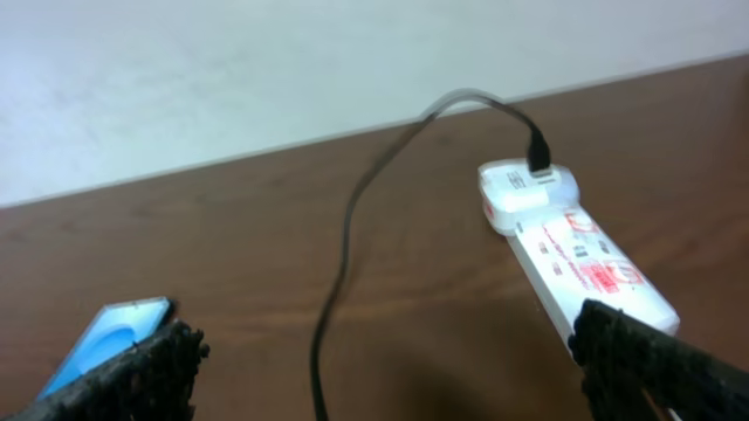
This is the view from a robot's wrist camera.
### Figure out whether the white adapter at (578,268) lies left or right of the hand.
Right.

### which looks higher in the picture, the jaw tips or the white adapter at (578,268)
The white adapter at (578,268).

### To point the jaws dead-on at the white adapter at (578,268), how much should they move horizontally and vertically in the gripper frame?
Right: 14.2 cm, down: 7.4 cm.

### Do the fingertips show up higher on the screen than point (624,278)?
No.

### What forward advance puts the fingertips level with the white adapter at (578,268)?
14.9 cm.

